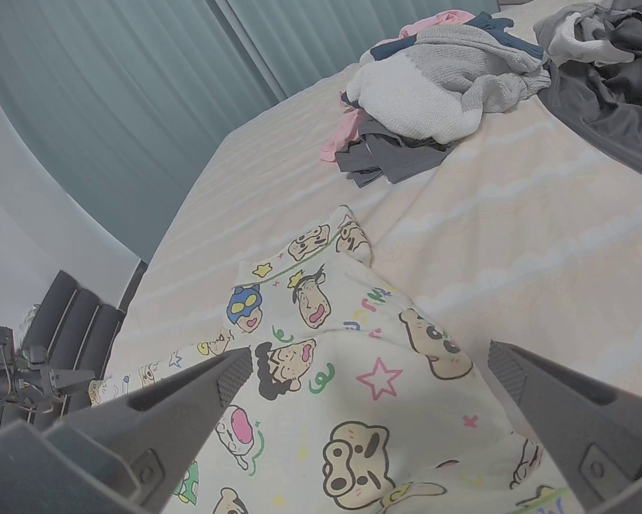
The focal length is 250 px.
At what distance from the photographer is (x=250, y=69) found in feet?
3.384

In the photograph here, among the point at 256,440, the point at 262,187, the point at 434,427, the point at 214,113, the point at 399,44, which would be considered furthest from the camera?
the point at 214,113

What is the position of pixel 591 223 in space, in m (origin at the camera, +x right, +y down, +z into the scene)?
(0.193, -0.018, 0.118)

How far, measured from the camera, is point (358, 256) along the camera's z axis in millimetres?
225

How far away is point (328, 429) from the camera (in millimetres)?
152

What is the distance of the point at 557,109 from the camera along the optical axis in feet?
0.585

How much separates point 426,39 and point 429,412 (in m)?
0.401

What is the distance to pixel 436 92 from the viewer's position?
0.683ft

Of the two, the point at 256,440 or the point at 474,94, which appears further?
the point at 474,94

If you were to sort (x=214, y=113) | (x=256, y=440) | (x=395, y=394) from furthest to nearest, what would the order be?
1. (x=214, y=113)
2. (x=256, y=440)
3. (x=395, y=394)

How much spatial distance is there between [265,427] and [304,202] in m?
0.257

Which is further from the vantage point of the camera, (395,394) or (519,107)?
(519,107)

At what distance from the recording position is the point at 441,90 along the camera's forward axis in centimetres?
20.7

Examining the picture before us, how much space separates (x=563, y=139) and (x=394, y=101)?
18.7cm

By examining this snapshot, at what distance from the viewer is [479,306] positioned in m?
0.143

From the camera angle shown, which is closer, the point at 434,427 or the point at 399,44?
the point at 434,427

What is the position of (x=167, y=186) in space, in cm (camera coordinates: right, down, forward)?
(-101.4, -42.4, 150.5)

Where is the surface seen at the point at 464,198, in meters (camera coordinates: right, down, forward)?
(0.126, -0.050, 0.197)

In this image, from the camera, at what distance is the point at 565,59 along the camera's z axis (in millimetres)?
184

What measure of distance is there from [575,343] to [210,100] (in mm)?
1537

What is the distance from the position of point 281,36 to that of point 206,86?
0.461m

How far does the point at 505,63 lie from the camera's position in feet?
0.675

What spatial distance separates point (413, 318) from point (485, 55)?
0.323 m
